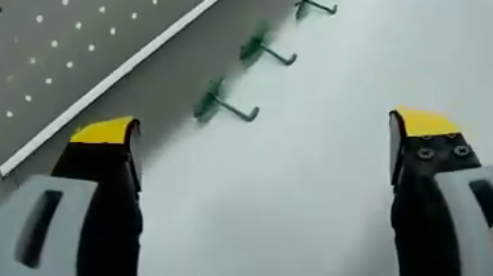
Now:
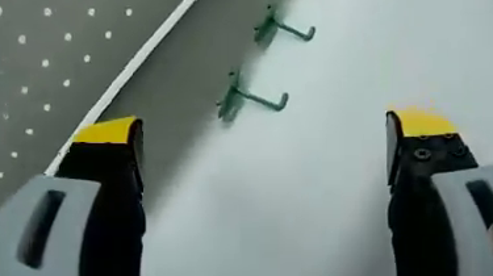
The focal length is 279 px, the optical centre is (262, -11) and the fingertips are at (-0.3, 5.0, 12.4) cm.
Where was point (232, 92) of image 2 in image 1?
[210, 98]
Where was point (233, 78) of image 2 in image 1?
[212, 86]
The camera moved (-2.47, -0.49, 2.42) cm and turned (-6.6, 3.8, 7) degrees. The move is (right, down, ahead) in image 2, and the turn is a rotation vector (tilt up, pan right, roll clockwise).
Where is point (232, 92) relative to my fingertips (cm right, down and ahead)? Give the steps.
Same point in image 1: (210, 98)
Lens distortion: small
Corrected for the turn = (210, 98) rotated by (6.6, -3.8, -7) degrees = (204, 70)
Disparity in x = 204 - 232 = -28 px
Pixels from centre = 204 - 262 = -58 px
Depth = (focal length × move right - pixels from centre × move ahead) / disparity = (279 × (-2.47) - (-58) × 2.42) / (-28) = (-689.13 - (-140.36)) / (-28) = -548.77 / (-28) = 19.6 cm
Right of the camera ≈ -2.2 cm
Down from the camera ≈ 7.6 cm
Offset = (right, down, depth) - fingertips = (-2.2, 7.6, 19.6) - (-0.3, 5.0, 12.4) = (-1.9, 2.6, 7.2) cm
Between the fingers? no
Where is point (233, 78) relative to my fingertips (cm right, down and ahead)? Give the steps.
Same point in image 1: (212, 86)
Lens distortion: small
Corrected for the turn = (212, 86) rotated by (6.6, -3.8, -7) degrees = (205, 59)
Disparity in x = 205 - 233 = -28 px
Pixels from centre = 205 - 262 = -57 px
Depth = (focal length × move right - pixels from centre × move ahead) / disparity = (279 × (-2.47) - (-57) × 2.42) / (-28) = (-689.13 - (-137.94)) / (-28) = -551.19 / (-28) = 19.7 cm
Right of the camera ≈ -2.1 cm
Down from the camera ≈ 6.5 cm
Offset = (right, down, depth) - fingertips = (-2.1, 6.5, 19.7) - (-0.3, 5.0, 12.4) = (-1.8, 1.5, 7.3) cm
Between the fingers? no
